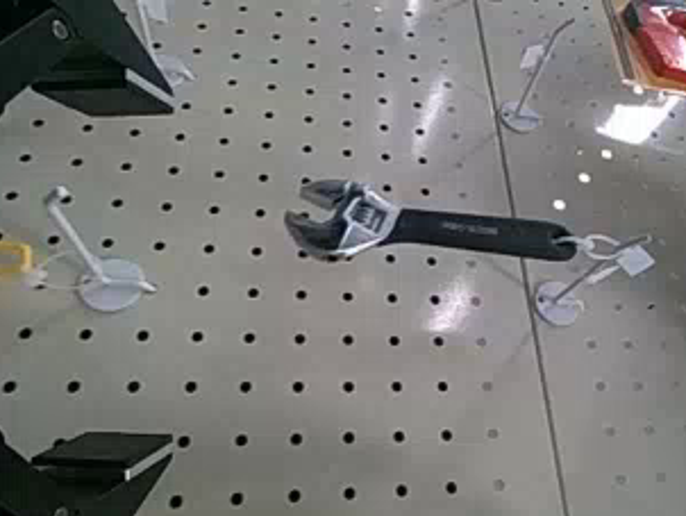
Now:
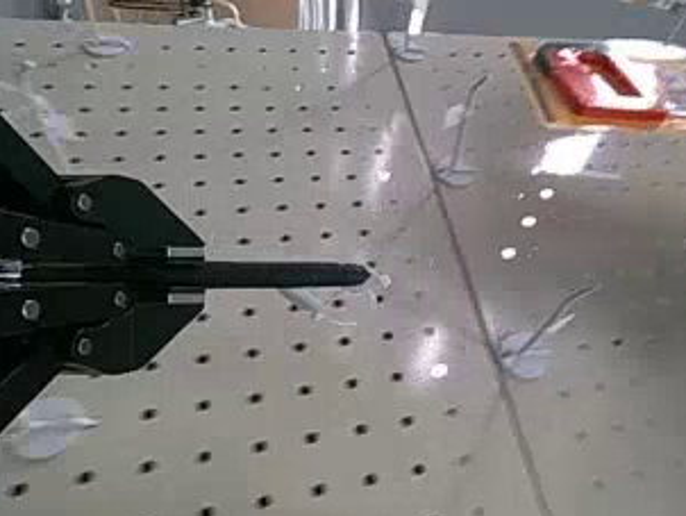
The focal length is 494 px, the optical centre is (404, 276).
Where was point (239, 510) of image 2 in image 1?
[275, 390]
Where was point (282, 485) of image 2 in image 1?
[315, 376]
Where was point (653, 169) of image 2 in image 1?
out of view
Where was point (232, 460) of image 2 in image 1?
[273, 345]
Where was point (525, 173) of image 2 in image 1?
[589, 130]
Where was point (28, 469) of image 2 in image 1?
[93, 318]
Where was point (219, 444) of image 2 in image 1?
[263, 329]
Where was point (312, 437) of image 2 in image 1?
[348, 339]
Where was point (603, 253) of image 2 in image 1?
[652, 221]
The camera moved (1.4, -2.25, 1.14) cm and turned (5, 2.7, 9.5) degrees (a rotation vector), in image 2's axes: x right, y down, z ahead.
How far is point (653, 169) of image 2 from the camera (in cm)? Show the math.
Same point in image 1: out of view, so can't triangulate
Estimated depth ≈ 48.5 cm
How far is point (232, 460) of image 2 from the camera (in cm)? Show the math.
Same point in image 1: (273, 345)
Lens distortion: small
Without the rotation = (273, 345) rotated by (-5, -2.7, -9.5) degrees = (263, 414)
Disparity in y = 414 - 460 = -46 px
Pixels from centre = 414 - 276 = 138 px
Depth = (focal length · move down - pixels from centre · move ahead) / disparity = (494 · (-2.25) - 138 · 1.14) / (-46) = (-1111.5 - 157.32) / (-46) = -1268.82 / (-46) = 27.6 cm
